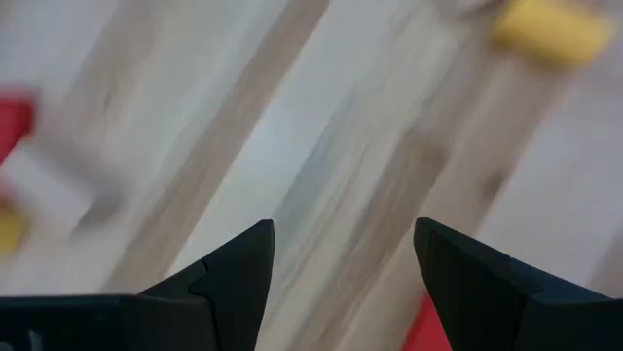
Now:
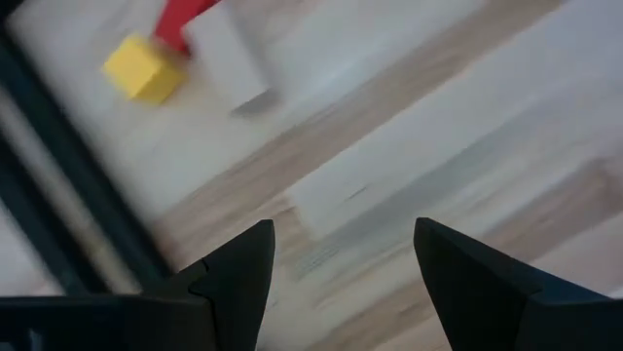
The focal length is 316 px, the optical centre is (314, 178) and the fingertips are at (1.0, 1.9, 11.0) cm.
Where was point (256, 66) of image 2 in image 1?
[78, 183]
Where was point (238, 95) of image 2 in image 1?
[71, 214]
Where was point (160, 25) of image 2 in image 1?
out of view
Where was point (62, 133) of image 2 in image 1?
out of view
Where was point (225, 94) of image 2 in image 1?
[59, 219]
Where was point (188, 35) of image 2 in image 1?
[4, 181]
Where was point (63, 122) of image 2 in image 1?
out of view
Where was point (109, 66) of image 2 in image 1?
out of view
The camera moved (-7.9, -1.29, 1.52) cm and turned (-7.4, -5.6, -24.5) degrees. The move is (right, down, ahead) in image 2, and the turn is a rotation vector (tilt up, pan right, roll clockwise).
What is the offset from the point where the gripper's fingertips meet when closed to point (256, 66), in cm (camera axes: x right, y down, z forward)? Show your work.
Same point in image 1: (78, 183)
Lens distortion: small
With the camera's turn undone = (78, 183) rotated by (7.4, 5.6, 24.5) degrees = (143, 56)
Parallax in x = 143 - 256 = -113 px
Pixels from centre = 143 - 314 = -171 px
Depth = (focal length * move right - pixels from centre * move ahead) / parallax = (316 * (-7.9) - (-171) * 1.52) / (-113) = (-2496.4 - (-259.92)) / (-113) = -2236.48 / (-113) = 19.8 cm
Right of the camera = (x - centre x) * depth / focal length = (256 - 314) * 19.8 / 316 = -3.6 cm
Down from the camera = (y - centre y) * depth / focal length = (66 - 178) * 19.8 / 316 = -7.0 cm
Offset = (right, down, depth) - fingertips = (-3.6, -7.0, 19.8) - (1.0, 1.9, 11.0) = (-4.6, -8.9, 8.8) cm
Would closing now pinch that exact spot? no
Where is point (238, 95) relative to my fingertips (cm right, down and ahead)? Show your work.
Same point in image 1: (71, 214)
Lens distortion: small
With the camera's turn undone = (71, 214) rotated by (7.4, 5.6, 24.5) degrees = (128, 81)
Parallax in x = 128 - 238 = -110 px
Pixels from centre = 128 - 314 = -186 px
Depth = (focal length * move right - pixels from centre * move ahead) / parallax = (316 * (-7.9) - (-186) * 1.52) / (-110) = (-2496.4 - (-282.72)) / (-110) = -2213.68 / (-110) = 20.1 cm
Right of the camera = (x - centre x) * depth / focal length = (238 - 314) * 20.1 / 316 = -4.8 cm
Down from the camera = (y - centre y) * depth / focal length = (95 - 178) * 20.1 / 316 = -5.3 cm
Offset = (right, down, depth) - fingertips = (-4.8, -5.3, 20.1) - (1.0, 1.9, 11.0) = (-5.8, -7.2, 9.1) cm
Would closing now pinch that exact spot? no
